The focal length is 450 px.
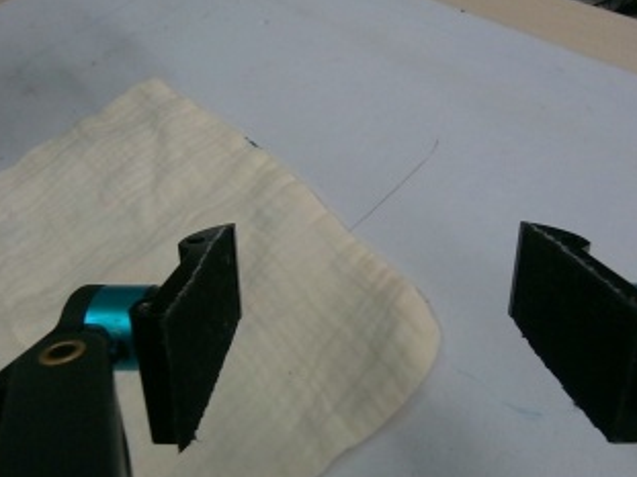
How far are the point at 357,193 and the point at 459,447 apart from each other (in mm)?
132

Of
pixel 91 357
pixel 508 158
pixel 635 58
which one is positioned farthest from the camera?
pixel 635 58

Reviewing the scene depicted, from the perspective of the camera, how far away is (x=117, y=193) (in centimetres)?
27.5

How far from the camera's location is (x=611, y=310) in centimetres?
7.4

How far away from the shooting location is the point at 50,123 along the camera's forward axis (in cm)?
32.9

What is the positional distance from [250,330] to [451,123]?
163 millimetres

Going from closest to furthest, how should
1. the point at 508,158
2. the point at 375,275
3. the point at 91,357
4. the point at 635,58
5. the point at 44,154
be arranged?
the point at 91,357
the point at 375,275
the point at 508,158
the point at 635,58
the point at 44,154

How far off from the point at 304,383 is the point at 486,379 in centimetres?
7.5

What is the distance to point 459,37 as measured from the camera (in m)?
0.30

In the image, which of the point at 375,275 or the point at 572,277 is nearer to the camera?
the point at 572,277

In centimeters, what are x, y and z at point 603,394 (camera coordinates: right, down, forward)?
(4.9, 2.7, 7.5)

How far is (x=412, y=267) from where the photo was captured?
0.21 metres

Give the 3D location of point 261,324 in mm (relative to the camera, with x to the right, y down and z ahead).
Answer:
(-27, 40, 210)

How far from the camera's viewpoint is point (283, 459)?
0.577 feet

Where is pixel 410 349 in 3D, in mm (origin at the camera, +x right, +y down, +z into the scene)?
(40, 48, 190)

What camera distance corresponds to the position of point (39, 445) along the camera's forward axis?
0.161ft

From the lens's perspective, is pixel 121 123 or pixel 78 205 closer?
pixel 78 205

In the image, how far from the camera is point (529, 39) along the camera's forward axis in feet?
0.94

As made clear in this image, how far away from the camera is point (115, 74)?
0.35m

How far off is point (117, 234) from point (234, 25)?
0.20m

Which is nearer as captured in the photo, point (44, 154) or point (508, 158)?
point (508, 158)

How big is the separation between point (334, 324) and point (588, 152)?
16.1 centimetres

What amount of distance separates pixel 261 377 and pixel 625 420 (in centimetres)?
14.8
